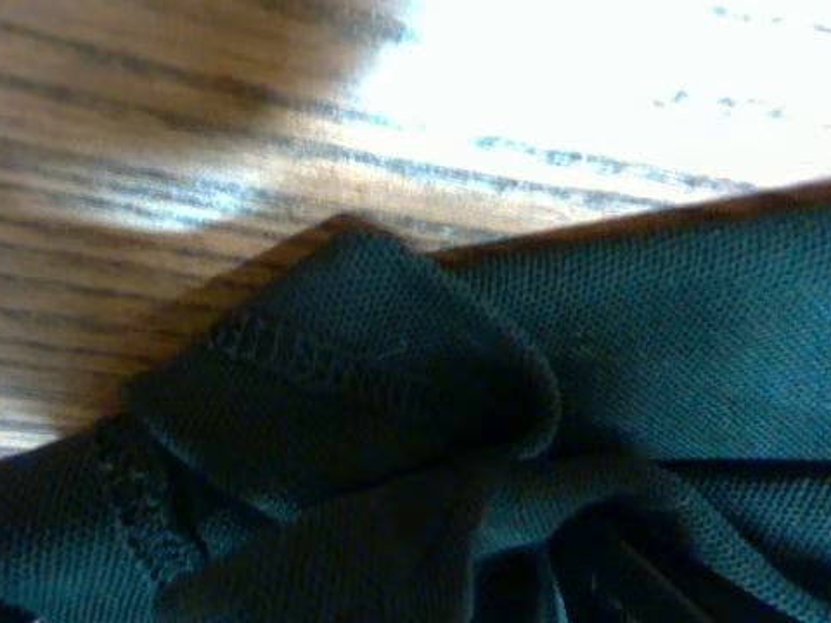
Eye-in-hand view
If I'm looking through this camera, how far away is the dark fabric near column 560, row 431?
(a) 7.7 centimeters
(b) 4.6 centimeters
(a)
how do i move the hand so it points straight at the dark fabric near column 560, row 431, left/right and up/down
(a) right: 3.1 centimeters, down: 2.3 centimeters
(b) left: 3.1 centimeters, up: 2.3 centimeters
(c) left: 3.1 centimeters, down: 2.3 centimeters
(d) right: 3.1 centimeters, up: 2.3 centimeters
(d)
